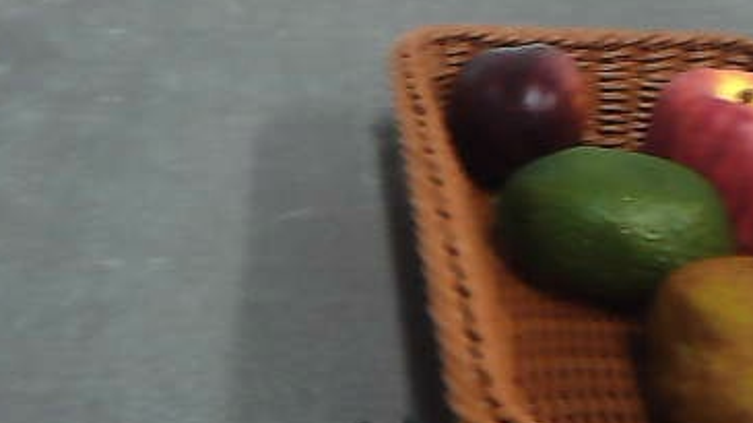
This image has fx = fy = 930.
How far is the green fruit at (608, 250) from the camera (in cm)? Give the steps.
Physical size ≈ 5.7 cm
Edges: (596, 305), (632, 152)
Apparent size = √((632 − 596)² + (305 − 152)²) = 157 px
Depth = focal length × physical size ÷ apparent size = 930 × 5.7 ÷ 157 = 33.8 cm
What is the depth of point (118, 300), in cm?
35.2
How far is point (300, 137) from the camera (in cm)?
47.9
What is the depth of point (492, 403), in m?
0.23
